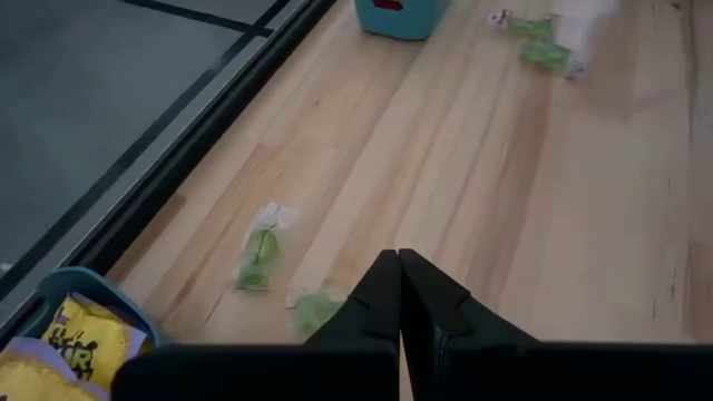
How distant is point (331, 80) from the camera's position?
0.372m

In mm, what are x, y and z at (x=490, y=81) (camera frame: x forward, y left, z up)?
(357, -131, 121)

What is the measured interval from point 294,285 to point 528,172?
209mm

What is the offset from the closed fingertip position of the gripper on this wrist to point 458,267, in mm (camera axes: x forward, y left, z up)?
(149, -61, -27)

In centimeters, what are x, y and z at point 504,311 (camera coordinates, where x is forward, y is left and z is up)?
(24.0, -9.7, -7.2)

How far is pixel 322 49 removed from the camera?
15.72 inches

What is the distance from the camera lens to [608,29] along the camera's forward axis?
39.0 centimetres

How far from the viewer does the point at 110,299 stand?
0.685ft

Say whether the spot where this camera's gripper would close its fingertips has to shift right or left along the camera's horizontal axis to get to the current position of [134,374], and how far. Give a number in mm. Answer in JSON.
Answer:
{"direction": "left", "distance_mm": 33}

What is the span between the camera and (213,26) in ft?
6.165

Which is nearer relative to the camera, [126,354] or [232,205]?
[126,354]

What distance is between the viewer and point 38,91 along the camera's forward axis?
167.3 cm

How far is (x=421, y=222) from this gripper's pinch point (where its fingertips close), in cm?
17.4

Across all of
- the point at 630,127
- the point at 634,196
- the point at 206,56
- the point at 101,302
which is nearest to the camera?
the point at 101,302

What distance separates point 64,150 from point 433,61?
5.550ft

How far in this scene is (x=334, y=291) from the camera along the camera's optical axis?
0.254 m

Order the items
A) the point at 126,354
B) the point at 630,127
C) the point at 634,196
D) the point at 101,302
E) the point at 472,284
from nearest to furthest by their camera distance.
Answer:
the point at 126,354 < the point at 101,302 < the point at 472,284 < the point at 634,196 < the point at 630,127

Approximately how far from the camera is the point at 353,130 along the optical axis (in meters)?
0.333

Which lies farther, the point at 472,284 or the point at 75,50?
the point at 75,50

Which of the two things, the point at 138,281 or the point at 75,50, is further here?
the point at 75,50

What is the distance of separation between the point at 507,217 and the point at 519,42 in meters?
0.221

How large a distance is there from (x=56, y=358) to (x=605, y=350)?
24.1cm

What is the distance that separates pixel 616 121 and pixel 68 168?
1.766 meters

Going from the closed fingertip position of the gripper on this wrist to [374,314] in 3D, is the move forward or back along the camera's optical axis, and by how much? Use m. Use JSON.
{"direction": "back", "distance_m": 0.043}

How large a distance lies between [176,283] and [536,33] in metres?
0.427

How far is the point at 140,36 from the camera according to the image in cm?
186.1

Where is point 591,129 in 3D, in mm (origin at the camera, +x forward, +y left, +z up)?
(318, -206, 66)
